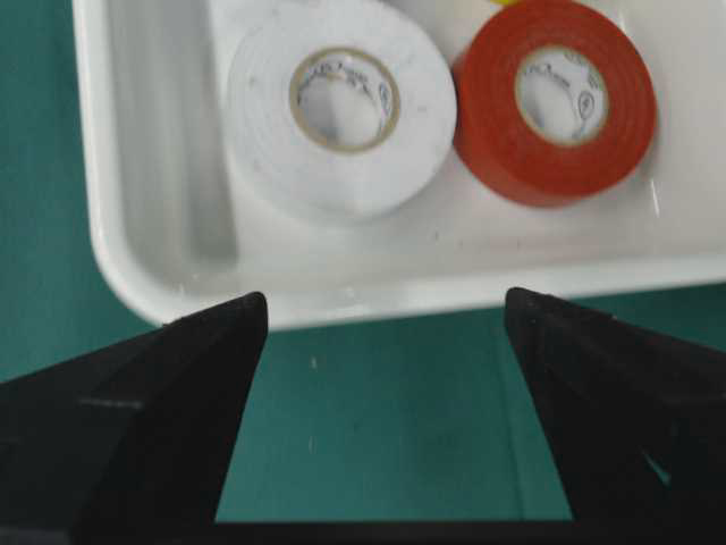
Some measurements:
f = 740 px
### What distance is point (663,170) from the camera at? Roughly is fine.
0.28m

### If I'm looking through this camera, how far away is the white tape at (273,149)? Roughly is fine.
0.24m

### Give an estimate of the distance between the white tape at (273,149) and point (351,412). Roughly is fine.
0.09m

